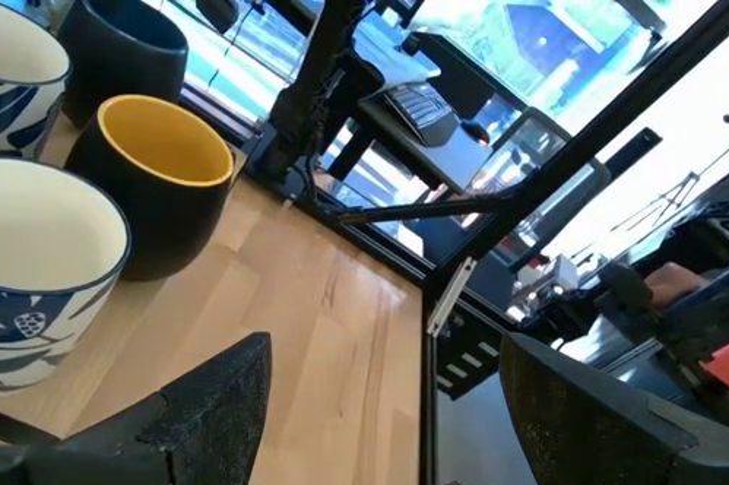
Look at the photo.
Using clock directions with 12 straight ahead, is the blue-patterned mug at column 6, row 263 nearer 9 o'clock or 3 o'clock for someone in front of the camera facing it?
=> 3 o'clock
Shifting the gripper to the camera's left: is that moving closer to the blue-patterned mug?
=> yes
